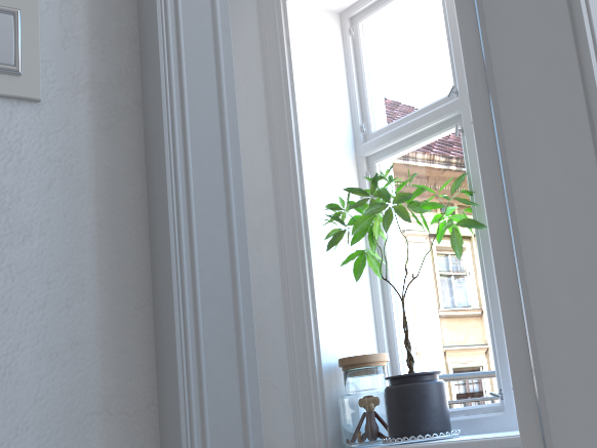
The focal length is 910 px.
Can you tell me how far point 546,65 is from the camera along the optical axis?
166 cm

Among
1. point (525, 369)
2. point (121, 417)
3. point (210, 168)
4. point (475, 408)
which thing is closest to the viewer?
point (121, 417)

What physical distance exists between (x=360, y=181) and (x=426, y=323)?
70 centimetres

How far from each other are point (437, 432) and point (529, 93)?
176 cm

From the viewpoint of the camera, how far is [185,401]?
3.23 feet

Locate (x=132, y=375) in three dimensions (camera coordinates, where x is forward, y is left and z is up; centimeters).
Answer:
(101, 18, -16)

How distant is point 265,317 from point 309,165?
0.68 meters

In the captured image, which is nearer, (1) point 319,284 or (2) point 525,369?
(2) point 525,369

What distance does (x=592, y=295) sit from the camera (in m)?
1.55

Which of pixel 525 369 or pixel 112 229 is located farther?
pixel 525 369

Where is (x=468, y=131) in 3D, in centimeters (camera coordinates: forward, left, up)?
(340, -64, 35)

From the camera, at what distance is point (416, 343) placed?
144 inches

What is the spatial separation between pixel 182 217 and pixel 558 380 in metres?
0.87

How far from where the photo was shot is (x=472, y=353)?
11.2 feet

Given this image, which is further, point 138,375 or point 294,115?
point 294,115

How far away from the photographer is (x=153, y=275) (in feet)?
3.44

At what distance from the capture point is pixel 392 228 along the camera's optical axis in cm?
383

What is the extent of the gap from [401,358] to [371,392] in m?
0.35

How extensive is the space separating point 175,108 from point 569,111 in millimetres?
838

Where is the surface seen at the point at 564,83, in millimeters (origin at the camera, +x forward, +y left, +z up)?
(1622, -487, 257)

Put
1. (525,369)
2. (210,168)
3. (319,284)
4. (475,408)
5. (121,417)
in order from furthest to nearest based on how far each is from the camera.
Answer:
(319,284), (475,408), (525,369), (210,168), (121,417)

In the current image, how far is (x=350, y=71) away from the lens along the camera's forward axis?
13.2 ft

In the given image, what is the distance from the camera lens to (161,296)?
1029 millimetres
